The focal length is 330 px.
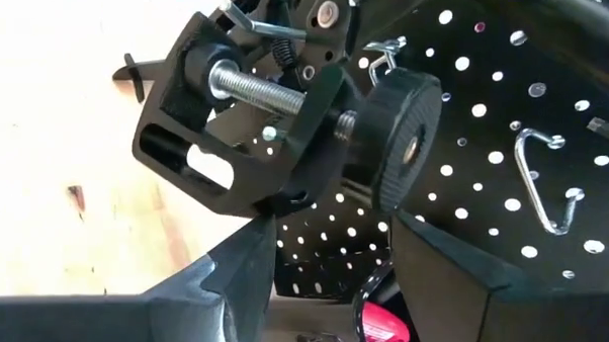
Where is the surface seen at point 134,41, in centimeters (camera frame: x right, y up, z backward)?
(-14.0, 10.6, -26.5)

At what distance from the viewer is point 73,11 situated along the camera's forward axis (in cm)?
23.4

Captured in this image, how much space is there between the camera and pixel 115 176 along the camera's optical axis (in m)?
0.227

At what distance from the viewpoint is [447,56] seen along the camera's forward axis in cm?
16.6

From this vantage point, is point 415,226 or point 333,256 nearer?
point 415,226

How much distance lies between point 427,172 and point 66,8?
0.272 metres

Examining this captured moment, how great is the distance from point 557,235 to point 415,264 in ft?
0.397

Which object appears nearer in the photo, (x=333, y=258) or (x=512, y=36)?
(x=512, y=36)

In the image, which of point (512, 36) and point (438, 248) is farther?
point (512, 36)

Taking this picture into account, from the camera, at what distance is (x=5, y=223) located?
0.177 meters

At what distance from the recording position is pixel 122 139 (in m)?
0.238

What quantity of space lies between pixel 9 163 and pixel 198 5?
0.749 ft

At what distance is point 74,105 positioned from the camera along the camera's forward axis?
21.9cm

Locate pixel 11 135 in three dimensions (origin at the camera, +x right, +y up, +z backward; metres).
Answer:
(-0.172, 0.021, -0.190)

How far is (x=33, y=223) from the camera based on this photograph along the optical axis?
0.187 metres

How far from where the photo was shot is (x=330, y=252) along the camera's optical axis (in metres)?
0.245

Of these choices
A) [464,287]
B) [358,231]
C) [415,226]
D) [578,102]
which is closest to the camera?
[464,287]

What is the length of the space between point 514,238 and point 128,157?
0.252 meters

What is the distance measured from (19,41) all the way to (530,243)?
32.2 centimetres

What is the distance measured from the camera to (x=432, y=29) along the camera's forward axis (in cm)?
16.7

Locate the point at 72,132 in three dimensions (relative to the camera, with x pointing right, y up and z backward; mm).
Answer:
(-154, 26, -214)

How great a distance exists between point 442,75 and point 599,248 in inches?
4.30

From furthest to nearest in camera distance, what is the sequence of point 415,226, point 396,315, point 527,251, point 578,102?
point 396,315 → point 527,251 → point 578,102 → point 415,226
